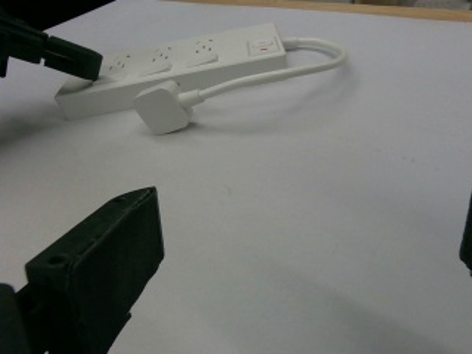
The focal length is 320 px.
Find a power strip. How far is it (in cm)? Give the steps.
Pixel: (204, 61)
Opposite edges: (56, 94), (282, 47)
Apparent size = √((282 − 56)² + (94 − 47)²) = 231 px
Real size ≈ 20.9 cm
Distance = focal length × real size / apparent size = 320 × 20.9 / 231 = 29.0 cm
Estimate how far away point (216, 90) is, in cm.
23.4
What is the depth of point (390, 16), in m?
0.373
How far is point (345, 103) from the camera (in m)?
0.256
